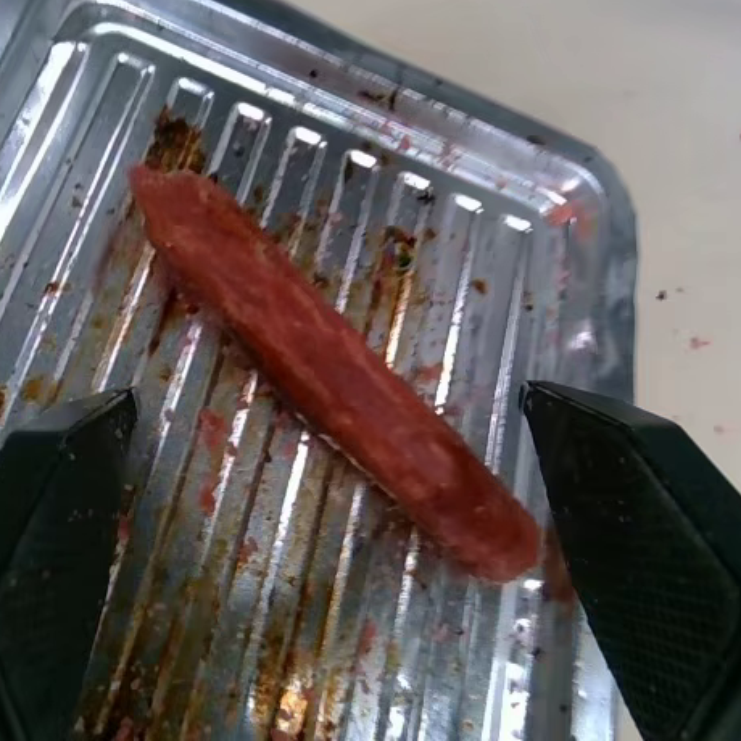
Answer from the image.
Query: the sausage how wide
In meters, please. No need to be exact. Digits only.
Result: 0.02
